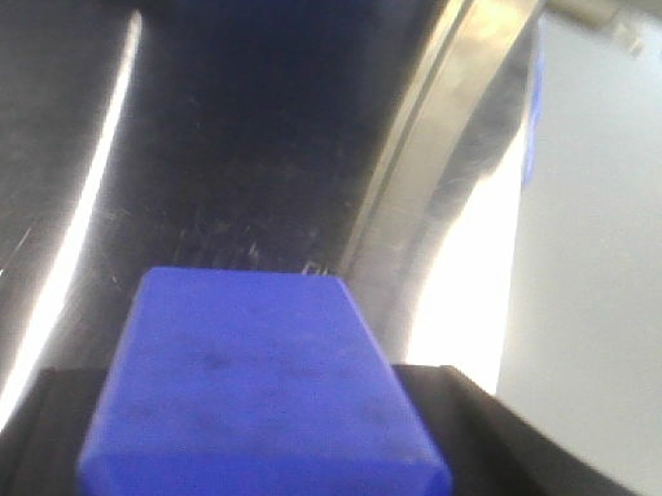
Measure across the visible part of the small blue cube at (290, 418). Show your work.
Physical span ≈ 3.9 cm
Opposite edges: (93, 418), (419, 418)
Span in pixels = 419 - 93 = 326 px
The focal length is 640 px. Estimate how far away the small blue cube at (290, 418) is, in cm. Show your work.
Distance = focal length · physical span / span in pixels = 640 · 3.9 / 326 = 7.7 cm
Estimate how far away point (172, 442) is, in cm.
7.1
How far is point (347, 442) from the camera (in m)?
0.072
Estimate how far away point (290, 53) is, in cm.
37.7
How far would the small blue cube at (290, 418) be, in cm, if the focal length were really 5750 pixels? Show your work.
Distance = focal length · physical span / span in pixels = 5750 · 3.9 / 326 = 68.8 cm
